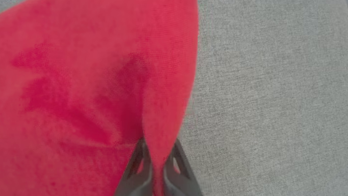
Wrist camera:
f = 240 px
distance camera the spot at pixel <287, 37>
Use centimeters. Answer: about 21 cm
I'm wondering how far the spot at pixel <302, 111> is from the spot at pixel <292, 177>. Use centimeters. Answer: about 5 cm
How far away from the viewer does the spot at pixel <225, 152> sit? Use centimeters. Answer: about 17 cm
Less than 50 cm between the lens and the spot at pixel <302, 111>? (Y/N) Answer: Y
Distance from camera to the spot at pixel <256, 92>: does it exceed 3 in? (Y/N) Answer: Y
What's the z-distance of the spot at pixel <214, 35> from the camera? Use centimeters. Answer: about 19 cm
